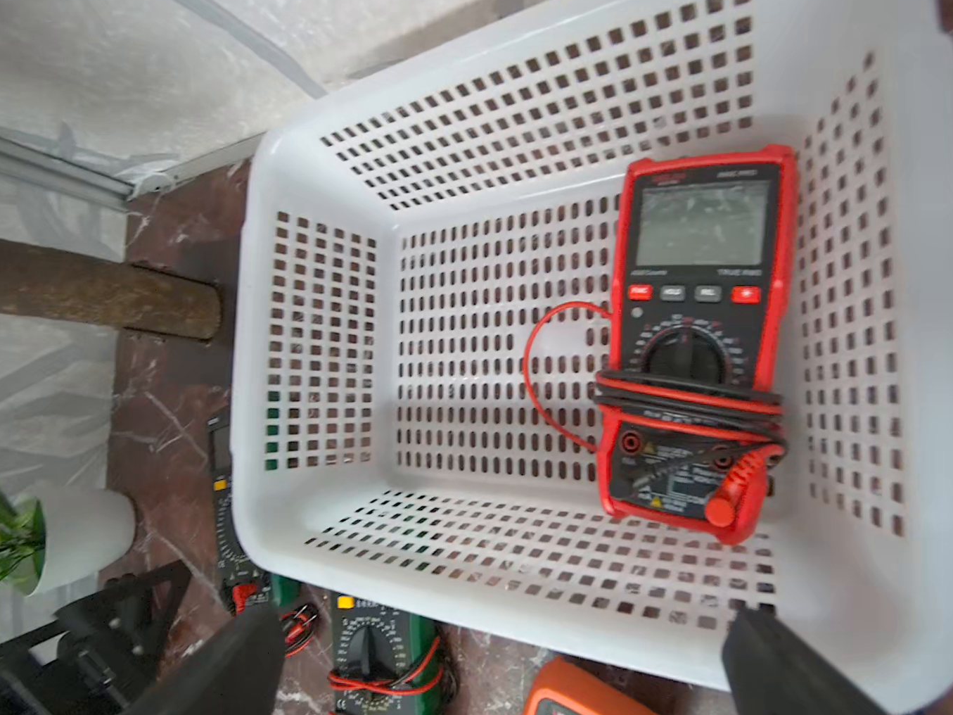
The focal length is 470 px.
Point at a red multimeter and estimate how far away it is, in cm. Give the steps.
Location: (691, 441)
Endpoints: (686, 528), (704, 157)
Apparent size = sqrt((704 - 686)^2 + (528 - 157)^2) = 371 px
Actual size ≈ 16.4 cm
Depth = focal length * actual size / apparent size = 470 * 16.4 / 371 = 20.8 cm
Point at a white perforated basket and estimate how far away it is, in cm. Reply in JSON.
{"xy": [433, 195], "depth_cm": 34.7}
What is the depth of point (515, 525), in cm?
27.3
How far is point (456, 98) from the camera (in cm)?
26.8
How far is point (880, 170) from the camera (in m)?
0.169
